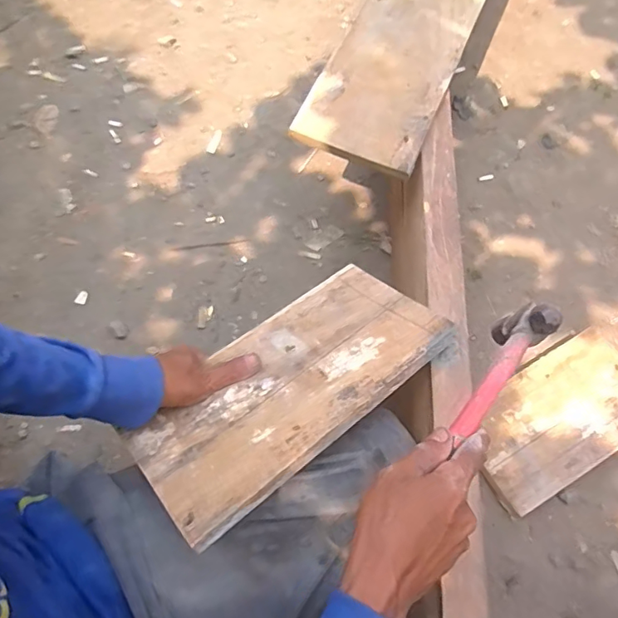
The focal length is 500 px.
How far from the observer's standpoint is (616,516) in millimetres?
745

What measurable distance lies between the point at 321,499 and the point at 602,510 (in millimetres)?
489

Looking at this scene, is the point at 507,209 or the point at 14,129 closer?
the point at 507,209

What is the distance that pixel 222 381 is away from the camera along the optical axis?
1.772ft

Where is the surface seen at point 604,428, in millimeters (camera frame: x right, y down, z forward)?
(448, 181, 774)

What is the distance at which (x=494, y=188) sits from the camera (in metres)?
0.959

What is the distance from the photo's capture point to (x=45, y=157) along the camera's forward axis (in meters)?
1.001

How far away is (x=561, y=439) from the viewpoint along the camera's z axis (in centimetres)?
77.4

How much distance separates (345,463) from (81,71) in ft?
3.364

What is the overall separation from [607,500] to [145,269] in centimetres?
83.5

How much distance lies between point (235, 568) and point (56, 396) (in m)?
0.240

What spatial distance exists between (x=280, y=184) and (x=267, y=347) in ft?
1.640

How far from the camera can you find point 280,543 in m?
0.512

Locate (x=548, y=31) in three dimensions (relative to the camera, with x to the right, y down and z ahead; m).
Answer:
(0.514, -0.594, 1.072)

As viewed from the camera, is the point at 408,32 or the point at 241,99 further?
the point at 241,99

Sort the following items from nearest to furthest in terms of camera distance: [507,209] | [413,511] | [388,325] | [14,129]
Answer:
[413,511] → [388,325] → [507,209] → [14,129]

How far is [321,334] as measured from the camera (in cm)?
58.3

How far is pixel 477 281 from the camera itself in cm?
91.9

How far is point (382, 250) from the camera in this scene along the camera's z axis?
0.916 metres

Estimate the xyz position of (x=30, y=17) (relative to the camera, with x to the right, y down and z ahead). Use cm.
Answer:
(-62.3, -65.3, 110.3)

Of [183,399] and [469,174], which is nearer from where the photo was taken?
[183,399]

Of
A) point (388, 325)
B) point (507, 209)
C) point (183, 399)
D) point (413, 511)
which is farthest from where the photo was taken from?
point (507, 209)

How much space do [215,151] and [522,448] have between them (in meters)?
0.774
